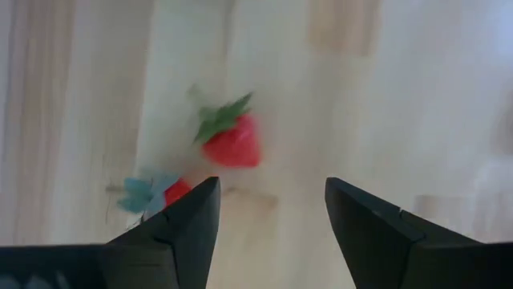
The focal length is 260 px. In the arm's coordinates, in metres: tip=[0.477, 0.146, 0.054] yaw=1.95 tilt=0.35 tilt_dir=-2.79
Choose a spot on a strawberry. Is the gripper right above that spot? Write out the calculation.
Strawberry: at (227, 136)
Where the gripper would land: (271, 173)
Offset right in the picture ≈ -0.027 m
Offset up in the picture ≈ 0.024 m
Picture right, in the arm's axes = (cos(yaw), sin(yaw)) = (cos(1.95), sin(1.95)) = (-0.370, 0.929)
Picture up, in the arm's axes = (-sin(yaw), cos(yaw)) = (-0.929, -0.370)
Move = offset right × picture right + offset up × picture up = -0.027 × (-0.370, 0.929) + 0.024 × (-0.929, -0.370) = (-0.012, -0.034) m
New position = tip + move = (0.477, 0.146) + (-0.012, -0.034) = (0.465, 0.112) m
Length of the move = √((-0.012)² + (-0.034)²) = 0.036 m
Lined up (within 0.02 m)? 0.036 ≥ 0.02, so no
